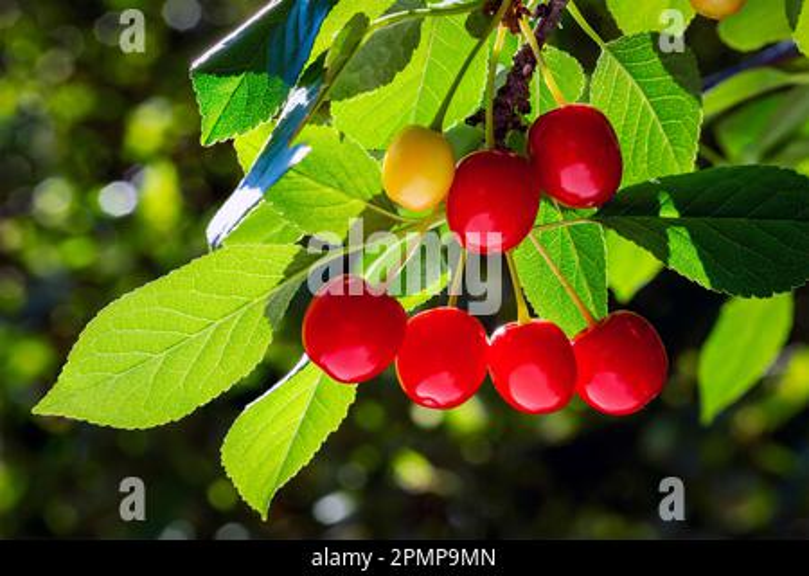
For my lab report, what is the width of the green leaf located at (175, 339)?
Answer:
2.7 centimetres
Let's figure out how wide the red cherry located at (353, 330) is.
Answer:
2.1 centimetres
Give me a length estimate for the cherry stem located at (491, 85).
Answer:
2.9 centimetres
